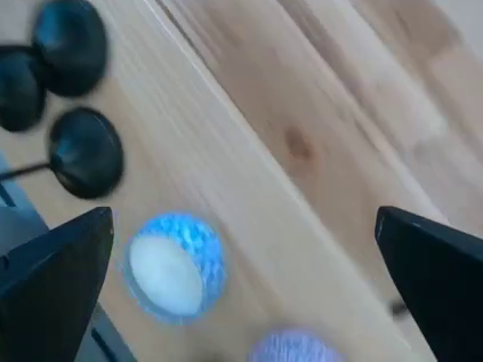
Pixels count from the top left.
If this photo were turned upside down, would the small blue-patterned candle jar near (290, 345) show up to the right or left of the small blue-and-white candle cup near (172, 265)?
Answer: Left
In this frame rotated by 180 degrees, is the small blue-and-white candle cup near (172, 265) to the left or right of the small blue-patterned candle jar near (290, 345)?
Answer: Right
